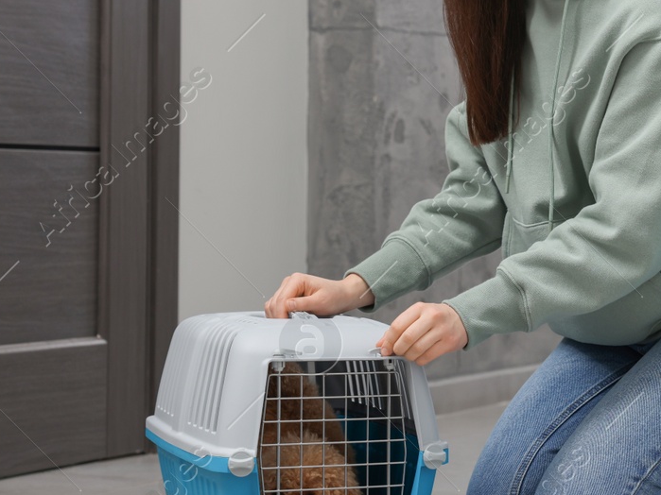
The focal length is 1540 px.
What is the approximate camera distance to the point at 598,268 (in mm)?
1613

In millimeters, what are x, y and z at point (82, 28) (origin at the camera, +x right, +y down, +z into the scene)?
(-414, -369, 2628)

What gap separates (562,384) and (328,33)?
1308mm

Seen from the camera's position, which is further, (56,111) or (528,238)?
(56,111)

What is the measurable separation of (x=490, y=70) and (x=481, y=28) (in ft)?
0.17

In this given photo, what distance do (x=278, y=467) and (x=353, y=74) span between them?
4.78 feet

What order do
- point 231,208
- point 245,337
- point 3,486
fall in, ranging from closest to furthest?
1. point 245,337
2. point 3,486
3. point 231,208

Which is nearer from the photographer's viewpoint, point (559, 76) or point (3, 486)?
point (559, 76)

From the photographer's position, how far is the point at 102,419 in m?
2.70

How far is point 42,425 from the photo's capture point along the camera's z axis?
258cm

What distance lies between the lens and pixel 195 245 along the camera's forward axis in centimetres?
286

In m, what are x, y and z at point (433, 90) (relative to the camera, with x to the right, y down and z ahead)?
(0.21, -0.32, 3.15)

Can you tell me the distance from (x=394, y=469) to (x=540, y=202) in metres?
0.36

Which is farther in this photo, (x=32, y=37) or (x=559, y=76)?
(x=32, y=37)

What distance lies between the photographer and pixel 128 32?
2.69 m

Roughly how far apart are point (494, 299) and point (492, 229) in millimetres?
378

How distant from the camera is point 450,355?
3261 millimetres

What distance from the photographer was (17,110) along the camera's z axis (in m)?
2.51

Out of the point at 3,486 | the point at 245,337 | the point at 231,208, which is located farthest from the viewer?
the point at 231,208

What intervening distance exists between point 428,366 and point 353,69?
64 cm

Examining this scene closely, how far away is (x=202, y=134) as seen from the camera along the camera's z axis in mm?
2850

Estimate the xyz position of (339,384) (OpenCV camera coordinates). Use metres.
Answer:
(0.01, 0.19, 2.18)

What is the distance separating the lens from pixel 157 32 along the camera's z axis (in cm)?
274
